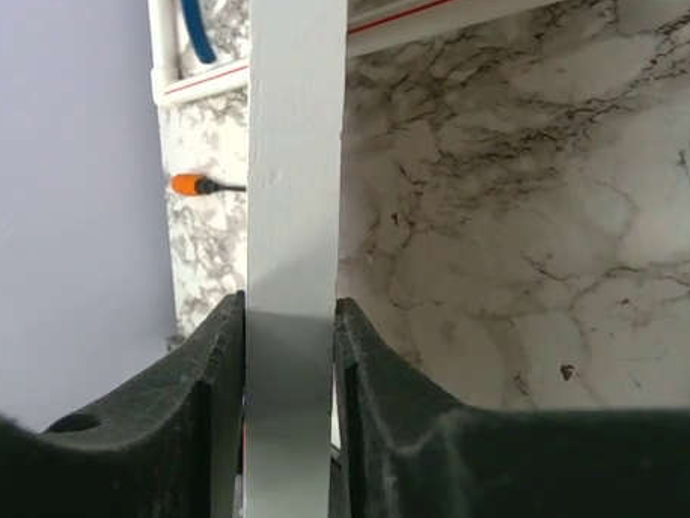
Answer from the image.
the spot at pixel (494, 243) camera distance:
34.0 centimetres
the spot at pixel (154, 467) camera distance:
6.1 centimetres
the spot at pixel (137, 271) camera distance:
87.0 centimetres
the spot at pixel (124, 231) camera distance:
85.1 centimetres
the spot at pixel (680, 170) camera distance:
24.9 centimetres
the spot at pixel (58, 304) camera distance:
81.6 centimetres
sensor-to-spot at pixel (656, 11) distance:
24.5 centimetres
